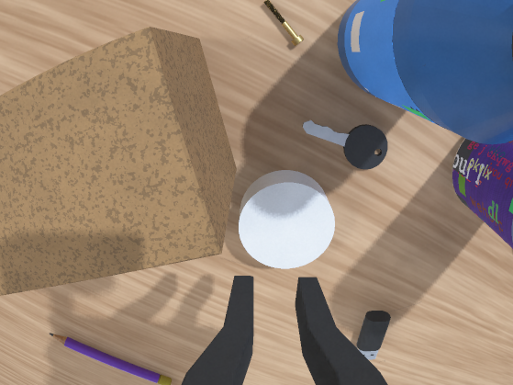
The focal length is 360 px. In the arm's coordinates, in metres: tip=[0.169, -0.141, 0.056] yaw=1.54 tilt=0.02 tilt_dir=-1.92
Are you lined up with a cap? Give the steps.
Cap: pixel (285, 220)
Where the gripper would land: (269, 208)
Gap right in the image ≈ 0.008 m
Gap up in the image ≈ -0.007 m
Image right, in the arm's axes = (cos(yaw), sin(yaw)) = (cos(1.54), sin(1.54)) = (0.031, 1.000)
Image up, in the arm's axes = (-sin(yaw), cos(yaw)) = (-1.000, 0.031)
Move = gap right * image right + gap up * image up = 0.008 * (0.031, 1.000) + (-0.007) * (-1.000, 0.031) = (0.007, 0.008) m
New position = tip + move = (0.169, -0.141) + (0.007, 0.008) = (0.176, -0.133) m
Distance to move = sqrt(0.007^2 + 0.008^2) = 0.011 m
Lined up (within 0.02 m)? 0.011 < 0.02, so yes
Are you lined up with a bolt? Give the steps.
Bolt: pixel (284, 24)
Where the gripper would land: (269, 208)
Gap right in the image ≈ 0.003 m
Gap up in the image ≈ 0.086 m
Image right, in the arm's axes = (cos(yaw), sin(yaw)) = (cos(1.54), sin(1.54)) = (0.031, 1.000)
Image up, in the arm's axes = (-sin(yaw), cos(yaw)) = (-1.000, 0.031)
Move = gap right * image right + gap up * image up = 0.003 * (0.031, 1.000) + 0.086 * (-1.000, 0.031) = (-0.086, 0.006) m
New position = tip + move = (0.169, -0.141) + (-0.086, 0.006) = (0.083, -0.135) m
Distance to move = sqrt((-0.086)^2 + 0.006^2) = 0.086 m
Lined up (within 0.02 m)? 0.086 >= 0.02, so no
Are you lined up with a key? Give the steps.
Key: pixel (354, 142)
Where the gripper would land: (269, 208)
Gap right in the image ≈ 0.042 m
Gap up in the image ≈ 0.030 m
Image right, in the arm's axes = (cos(yaw), sin(yaw)) = (cos(1.54), sin(1.54)) = (0.031, 1.000)
Image up, in the arm's axes = (-sin(yaw), cos(yaw)) = (-1.000, 0.031)
Move = gap right * image right + gap up * image up = 0.042 * (0.031, 1.000) + 0.030 * (-1.000, 0.031) = (-0.029, 0.043) m
New position = tip + move = (0.169, -0.141) + (-0.029, 0.043) = (0.140, -0.098) m
Distance to move = sqrt((-0.029)^2 + 0.043^2) = 0.052 m
Lined up (within 0.02 m)? 0.052 >= 0.02, so no
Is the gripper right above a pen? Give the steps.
Pen: pixel (113, 361)
Where the gripper would land: (269, 208)
Gap right in the image ≈ -0.110 m
Gap up in the image ≈ -0.137 m
Image right, in the arm's axes = (cos(yaw), sin(yaw)) = (cos(1.54), sin(1.54)) = (0.031, 1.000)
Image up, in the arm's axes = (-sin(yaw), cos(yaw)) = (-1.000, 0.031)
Move = gap right * image right + gap up * image up = -0.110 * (0.031, 1.000) + (-0.137) * (-1.000, 0.031) = (0.134, -0.114) m
New position = tip + move = (0.169, -0.141) + (0.134, -0.114) = (0.303, -0.255) m
Distance to move = sqrt(0.134^2 + (-0.114)^2) = 0.176 m
Lined up (within 0.02 m)? 0.176 >= 0.02, so no
